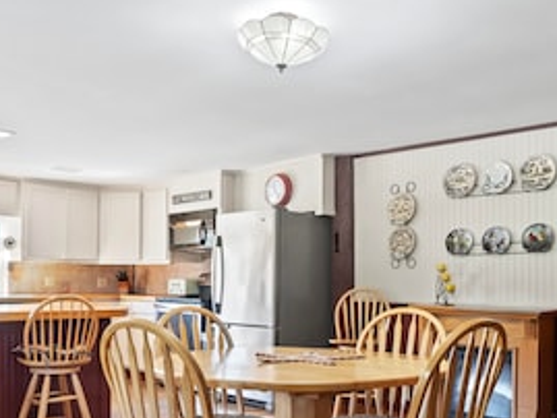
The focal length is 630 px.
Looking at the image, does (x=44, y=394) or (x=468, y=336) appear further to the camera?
(x=44, y=394)

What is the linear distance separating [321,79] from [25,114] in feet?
6.67

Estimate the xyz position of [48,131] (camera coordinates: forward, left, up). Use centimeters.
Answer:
(466, 168, 55)

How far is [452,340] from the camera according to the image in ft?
5.53

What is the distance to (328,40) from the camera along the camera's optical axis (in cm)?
295

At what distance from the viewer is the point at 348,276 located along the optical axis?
5.35m

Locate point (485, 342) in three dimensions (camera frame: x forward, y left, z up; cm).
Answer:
(200, -67, -44)

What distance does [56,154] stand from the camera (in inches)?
213

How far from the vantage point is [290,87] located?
3.68 metres

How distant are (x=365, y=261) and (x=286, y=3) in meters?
3.03

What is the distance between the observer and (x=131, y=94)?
3.80 metres

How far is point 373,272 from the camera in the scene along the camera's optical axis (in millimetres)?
5202

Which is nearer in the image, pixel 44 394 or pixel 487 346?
pixel 487 346

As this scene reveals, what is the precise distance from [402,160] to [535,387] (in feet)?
6.82

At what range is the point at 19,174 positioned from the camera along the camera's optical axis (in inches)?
252

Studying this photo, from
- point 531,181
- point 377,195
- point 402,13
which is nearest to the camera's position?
point 402,13

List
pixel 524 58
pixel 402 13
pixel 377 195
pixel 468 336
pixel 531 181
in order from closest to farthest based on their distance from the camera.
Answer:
pixel 468 336 → pixel 402 13 → pixel 524 58 → pixel 531 181 → pixel 377 195

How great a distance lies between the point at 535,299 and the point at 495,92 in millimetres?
1523

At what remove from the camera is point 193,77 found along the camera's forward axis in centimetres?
350

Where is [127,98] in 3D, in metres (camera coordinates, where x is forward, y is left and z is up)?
(3.88, 0.91, 0.64)

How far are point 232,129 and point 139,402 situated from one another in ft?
9.82

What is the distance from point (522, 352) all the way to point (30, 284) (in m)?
5.05

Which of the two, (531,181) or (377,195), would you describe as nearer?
(531,181)
